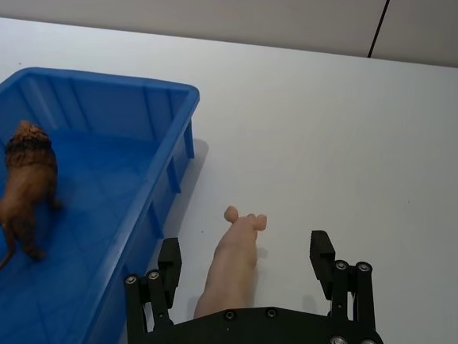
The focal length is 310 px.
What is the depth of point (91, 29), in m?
0.53
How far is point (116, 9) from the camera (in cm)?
51.8
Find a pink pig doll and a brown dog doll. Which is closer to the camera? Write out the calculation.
Pink pig doll: at (237, 252), depth: about 20.0 cm
Brown dog doll: at (24, 183), depth: about 22.8 cm
Comparison: 20.0 < 22.8
Answer: pink pig doll
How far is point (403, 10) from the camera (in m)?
0.43
